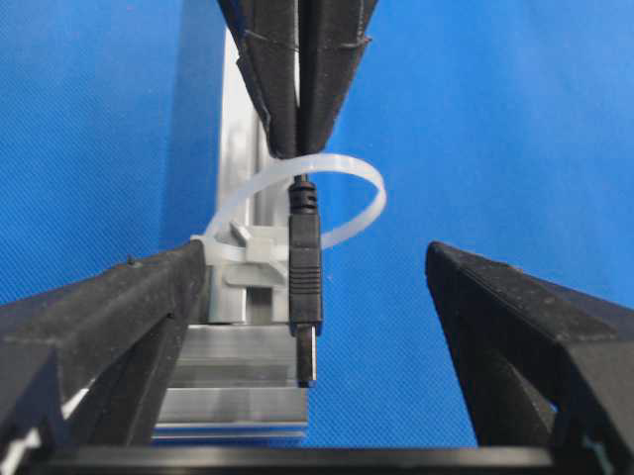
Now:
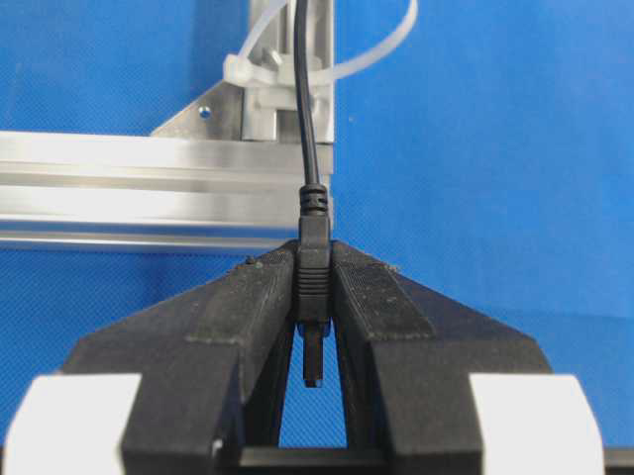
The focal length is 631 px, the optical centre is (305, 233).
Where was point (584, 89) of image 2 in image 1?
[576, 228]
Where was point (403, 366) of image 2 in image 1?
on the gripper
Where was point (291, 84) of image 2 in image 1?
[262, 261]
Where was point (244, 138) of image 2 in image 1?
[210, 321]
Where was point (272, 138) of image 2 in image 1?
[241, 319]
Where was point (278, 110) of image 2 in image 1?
[248, 288]
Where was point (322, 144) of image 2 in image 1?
hidden
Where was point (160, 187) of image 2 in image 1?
hidden
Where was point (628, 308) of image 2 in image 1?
out of view
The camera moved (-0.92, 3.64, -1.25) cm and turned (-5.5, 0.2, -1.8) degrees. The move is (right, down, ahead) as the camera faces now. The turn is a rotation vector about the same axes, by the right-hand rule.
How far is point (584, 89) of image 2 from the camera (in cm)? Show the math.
In image 1: (576, 228)
Lens distortion: small
Corrected for the turn = (576, 228) rotated by (5.5, -0.2, 1.8) degrees = (576, 176)
Disparity in y = 176 − 89 = 87 px
Pixels from centre = 176 − 233 = -57 px
Depth = (focal length × move down − pixels from centre × move ahead) / disparity = (631 × 3.64 − (-57) × (-1.25)) / 87 = (2296.84 − 71.25) / 87 = 2225.59 / 87 = 25.6 cm
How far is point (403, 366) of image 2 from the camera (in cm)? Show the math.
In image 1: it moves with the camera, so can't triangulate
Estimated depth ≈ 7.2 cm
